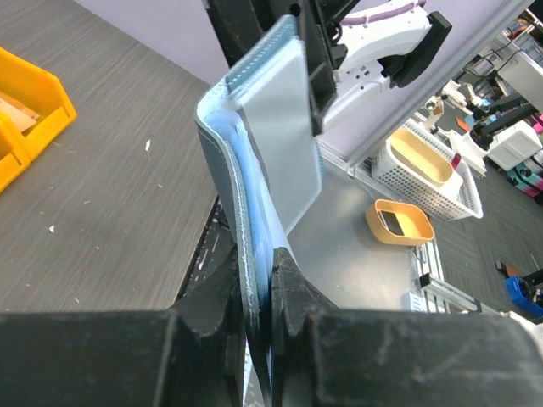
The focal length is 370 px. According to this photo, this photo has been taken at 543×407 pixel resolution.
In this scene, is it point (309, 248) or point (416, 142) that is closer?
point (309, 248)

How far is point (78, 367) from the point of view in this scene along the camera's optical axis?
0.100ft

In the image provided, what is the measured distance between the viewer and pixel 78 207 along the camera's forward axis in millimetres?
518

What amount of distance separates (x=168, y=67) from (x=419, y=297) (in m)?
0.763

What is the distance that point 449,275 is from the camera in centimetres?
257.1

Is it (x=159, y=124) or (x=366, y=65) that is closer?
(x=366, y=65)

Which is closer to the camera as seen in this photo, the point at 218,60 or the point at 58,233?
the point at 58,233

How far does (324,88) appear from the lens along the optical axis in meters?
0.244

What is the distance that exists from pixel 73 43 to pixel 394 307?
831 millimetres

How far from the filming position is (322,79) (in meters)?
0.246

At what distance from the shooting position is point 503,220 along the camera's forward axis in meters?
3.692

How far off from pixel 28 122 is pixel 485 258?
10.881 feet

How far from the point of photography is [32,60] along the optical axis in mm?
624

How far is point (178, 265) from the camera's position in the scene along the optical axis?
551 mm

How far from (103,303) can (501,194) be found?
180.44 inches

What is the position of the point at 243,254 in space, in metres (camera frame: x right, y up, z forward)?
(-0.008, -0.015, 0.109)

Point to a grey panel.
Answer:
(288, 127)

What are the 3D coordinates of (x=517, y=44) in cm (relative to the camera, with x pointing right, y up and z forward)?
(61.1, 39.6, 92.1)
